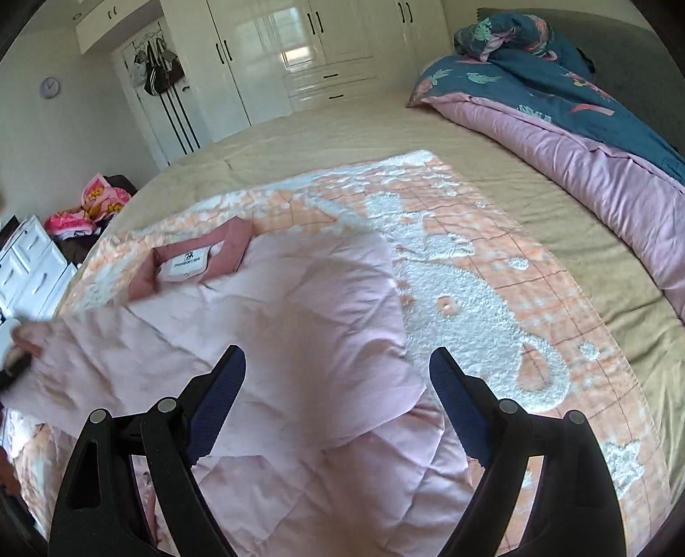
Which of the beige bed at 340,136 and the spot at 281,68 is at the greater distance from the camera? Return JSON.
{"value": "spot at 281,68"}
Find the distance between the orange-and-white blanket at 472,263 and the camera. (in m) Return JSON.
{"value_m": 0.278}
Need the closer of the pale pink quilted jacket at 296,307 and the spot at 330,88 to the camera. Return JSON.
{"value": "pale pink quilted jacket at 296,307"}
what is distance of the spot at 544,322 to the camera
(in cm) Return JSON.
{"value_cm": 20.4}
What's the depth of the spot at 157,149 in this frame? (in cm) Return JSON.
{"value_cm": 237.4}
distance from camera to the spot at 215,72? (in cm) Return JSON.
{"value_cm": 160.4}
